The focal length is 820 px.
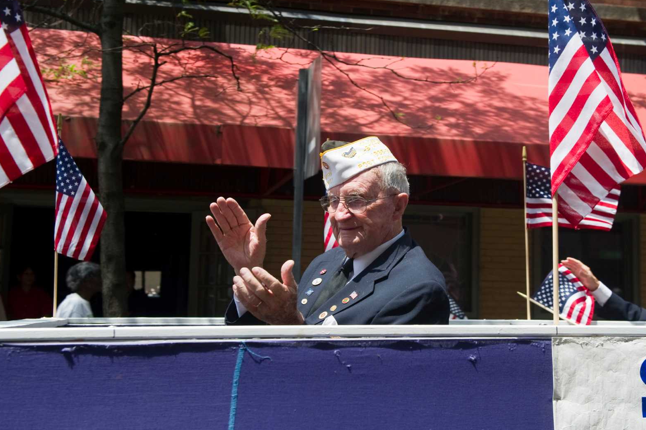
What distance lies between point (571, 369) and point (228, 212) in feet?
4.28

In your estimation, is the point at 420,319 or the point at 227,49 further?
the point at 227,49

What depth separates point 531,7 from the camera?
10313 millimetres

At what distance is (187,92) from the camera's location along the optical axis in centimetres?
844

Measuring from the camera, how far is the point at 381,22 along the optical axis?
10057mm

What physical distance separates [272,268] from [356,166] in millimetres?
6967

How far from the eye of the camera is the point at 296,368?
2400 mm

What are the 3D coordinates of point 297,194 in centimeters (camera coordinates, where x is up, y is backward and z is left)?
(14, -561, 17)

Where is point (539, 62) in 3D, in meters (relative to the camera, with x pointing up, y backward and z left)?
(1.98, -10.52, -2.80)

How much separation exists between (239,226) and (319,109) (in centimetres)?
247

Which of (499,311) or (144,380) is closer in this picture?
(144,380)

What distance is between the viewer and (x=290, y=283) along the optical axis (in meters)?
2.57

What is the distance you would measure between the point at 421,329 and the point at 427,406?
0.75 ft

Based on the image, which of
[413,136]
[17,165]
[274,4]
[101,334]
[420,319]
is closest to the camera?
[101,334]

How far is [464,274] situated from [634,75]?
3.31 m

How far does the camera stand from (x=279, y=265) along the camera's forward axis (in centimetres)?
1011

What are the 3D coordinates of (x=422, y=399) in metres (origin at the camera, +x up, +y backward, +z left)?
(-0.55, -2.45, -0.30)

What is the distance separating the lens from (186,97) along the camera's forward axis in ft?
27.4

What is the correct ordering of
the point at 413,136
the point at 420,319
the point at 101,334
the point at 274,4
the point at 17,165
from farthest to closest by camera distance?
the point at 274,4 > the point at 413,136 > the point at 17,165 > the point at 420,319 > the point at 101,334

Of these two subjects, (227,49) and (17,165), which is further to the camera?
(227,49)

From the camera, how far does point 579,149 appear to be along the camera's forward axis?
10.7 feet

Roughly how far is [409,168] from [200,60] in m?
2.68

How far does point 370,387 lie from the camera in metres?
2.43
